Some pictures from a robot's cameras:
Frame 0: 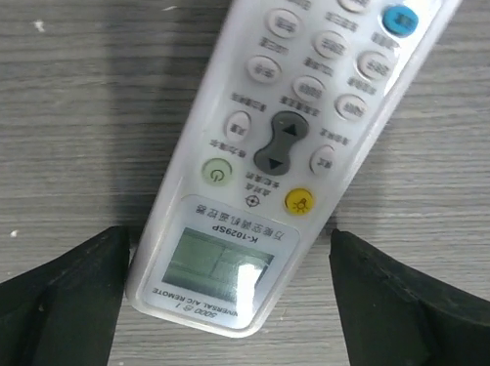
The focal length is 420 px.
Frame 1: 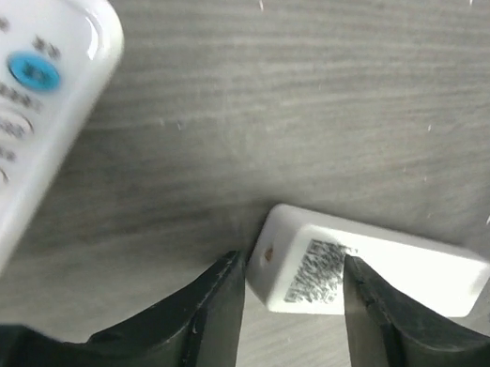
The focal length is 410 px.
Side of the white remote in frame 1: left.
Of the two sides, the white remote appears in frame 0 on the right.
